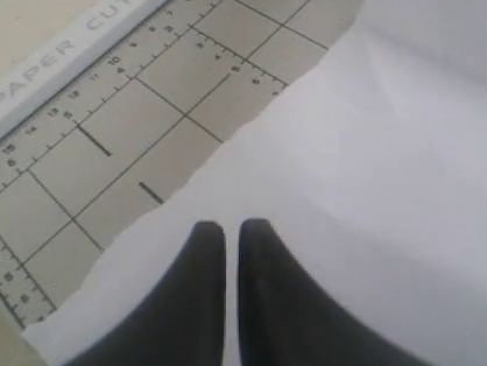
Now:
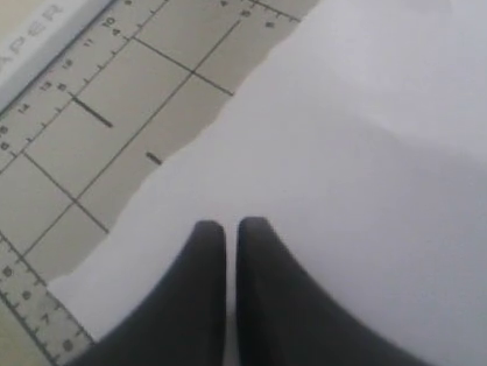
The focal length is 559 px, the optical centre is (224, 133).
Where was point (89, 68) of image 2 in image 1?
[93, 100]
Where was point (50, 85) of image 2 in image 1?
[57, 112]
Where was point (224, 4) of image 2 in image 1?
[217, 57]
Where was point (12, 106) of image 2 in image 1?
[20, 127]
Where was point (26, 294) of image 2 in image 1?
[24, 297]
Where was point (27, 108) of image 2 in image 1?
[34, 131]
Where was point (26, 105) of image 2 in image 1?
[33, 127]
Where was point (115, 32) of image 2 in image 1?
[120, 70]
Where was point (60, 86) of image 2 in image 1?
[65, 114]
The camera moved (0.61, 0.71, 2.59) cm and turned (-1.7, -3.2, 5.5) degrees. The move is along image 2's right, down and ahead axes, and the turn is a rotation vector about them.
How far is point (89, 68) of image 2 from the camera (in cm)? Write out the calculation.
In image 1: (93, 100)
Lens distortion: small
Corrected for the turn = (93, 100) rotated by (1.7, 3.2, -5.5) degrees = (122, 95)
Disparity in x = 122 - 89 = 33 px
Pixels from centre = 122 - 224 = -102 px
Depth = (focal length × move right - pixels from centre × move ahead) / disparity = (559 × 0.61 - (-102) × 2.59) / 33 = (340.99 - (-264.18)) / 33 = 605.17 / 33 = 18.3 cm
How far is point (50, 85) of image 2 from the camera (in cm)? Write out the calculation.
In image 1: (57, 112)
Lens distortion: small
Corrected for the turn = (57, 112) rotated by (1.7, 3.2, -5.5) degrees = (88, 110)
Disparity in x = 88 - 50 = 38 px
Pixels from centre = 88 - 224 = -136 px
Depth = (focal length × move right - pixels from centre × move ahead) / disparity = (559 × 0.61 - (-136) × 2.59) / 38 = (340.99 - (-352.24)) / 38 = 693.23 / 38 = 18.2 cm
